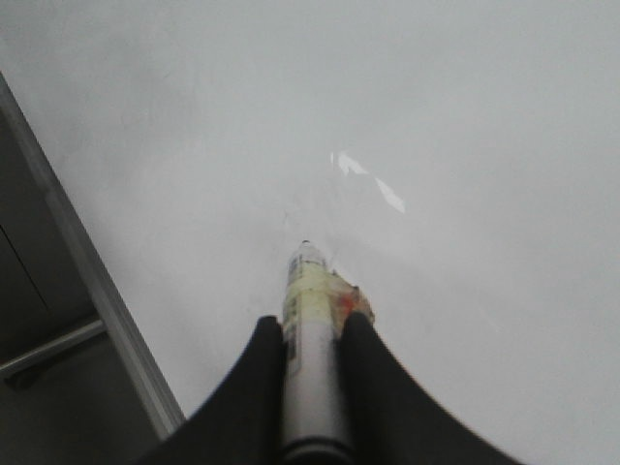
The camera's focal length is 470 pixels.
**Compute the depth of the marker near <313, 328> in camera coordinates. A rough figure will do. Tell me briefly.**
It's about 11 cm away.

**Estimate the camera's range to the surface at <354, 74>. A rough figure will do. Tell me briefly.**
Close to 23 cm.

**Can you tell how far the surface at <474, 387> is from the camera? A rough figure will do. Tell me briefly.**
It's 18 cm away.

